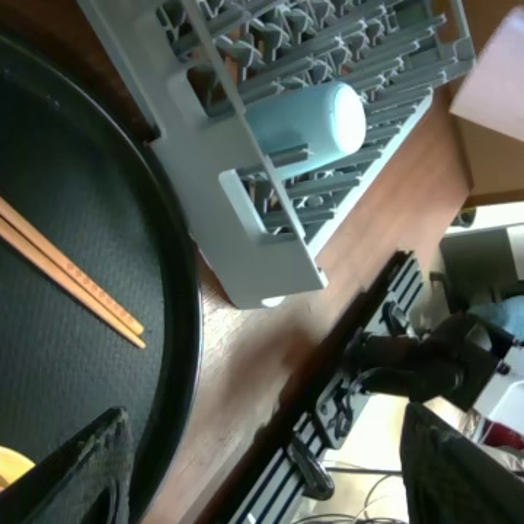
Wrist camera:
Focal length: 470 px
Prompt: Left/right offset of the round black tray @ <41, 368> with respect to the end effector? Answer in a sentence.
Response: Taken left-right from the claw, the round black tray @ <41, 368> is located 14.4 cm to the left.

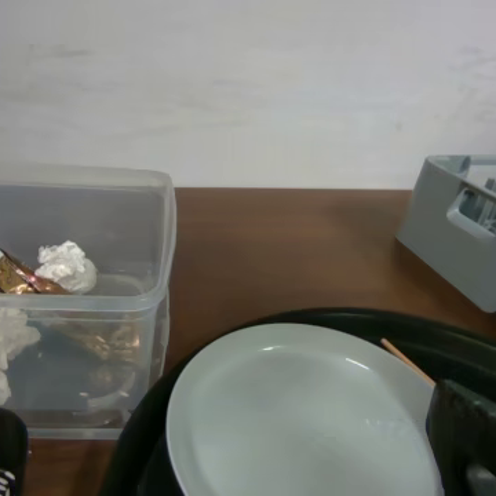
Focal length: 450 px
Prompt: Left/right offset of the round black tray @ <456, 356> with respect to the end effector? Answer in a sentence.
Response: Taken left-right from the claw, the round black tray @ <456, 356> is located 19.7 cm to the right.

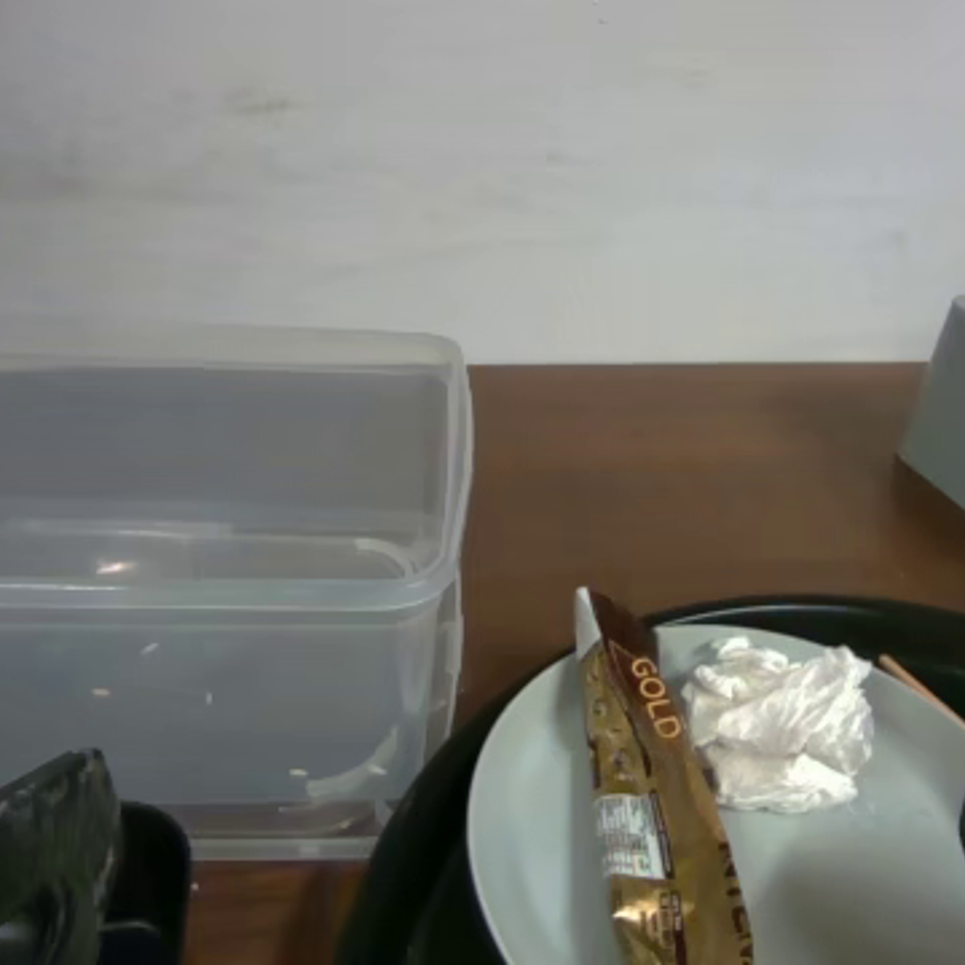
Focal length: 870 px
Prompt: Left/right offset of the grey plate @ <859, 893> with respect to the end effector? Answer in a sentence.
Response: Taken left-right from the claw, the grey plate @ <859, 893> is located 9.9 cm to the right.

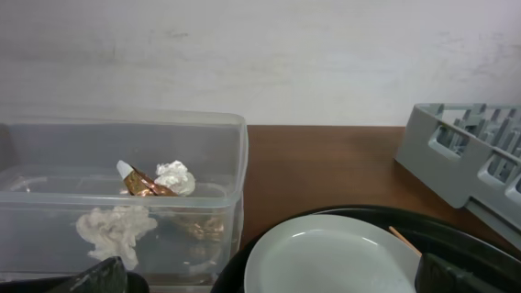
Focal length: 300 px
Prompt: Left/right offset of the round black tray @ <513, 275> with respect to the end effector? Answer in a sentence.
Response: Taken left-right from the claw, the round black tray @ <513, 275> is located 25.8 cm to the right.

